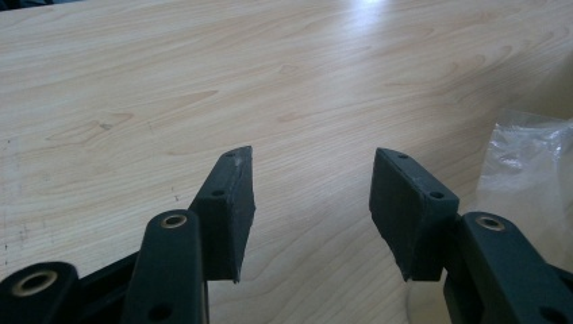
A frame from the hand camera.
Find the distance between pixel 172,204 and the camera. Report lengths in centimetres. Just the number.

19.8

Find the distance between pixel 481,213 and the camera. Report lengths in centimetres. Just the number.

7.3

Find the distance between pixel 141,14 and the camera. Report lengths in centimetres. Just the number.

32.2

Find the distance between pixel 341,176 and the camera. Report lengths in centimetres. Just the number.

22.2

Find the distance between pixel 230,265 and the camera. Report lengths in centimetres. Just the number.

8.1

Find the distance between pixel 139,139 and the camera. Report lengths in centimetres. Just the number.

22.6

